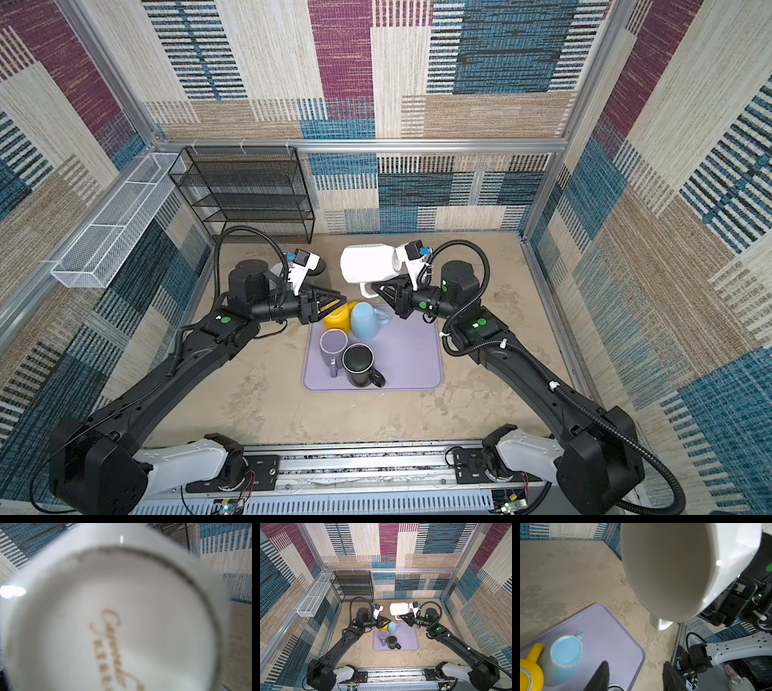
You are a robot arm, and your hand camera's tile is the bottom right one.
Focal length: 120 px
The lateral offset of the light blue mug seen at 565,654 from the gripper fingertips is 0.136 m to the left.
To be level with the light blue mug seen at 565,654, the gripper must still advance 0.091 m.
